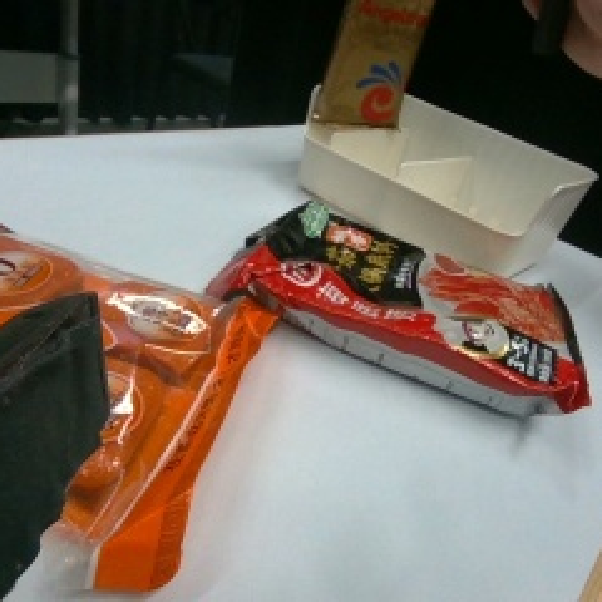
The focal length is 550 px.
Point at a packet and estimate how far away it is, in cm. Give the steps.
Location: (374, 61)
Edge pixels: (334, 47), (411, 72)
Span in pixels = sqrt((411 - 334)^2 + (72 - 47)^2) = 81 px
Physical span ≈ 7.5 cm
Depth = focal length * physical span / span in pixels = 550 * 7.5 / 81 = 50.9 cm
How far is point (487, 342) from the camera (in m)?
0.288
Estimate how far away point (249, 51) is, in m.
1.521
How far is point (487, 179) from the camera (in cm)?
51.9
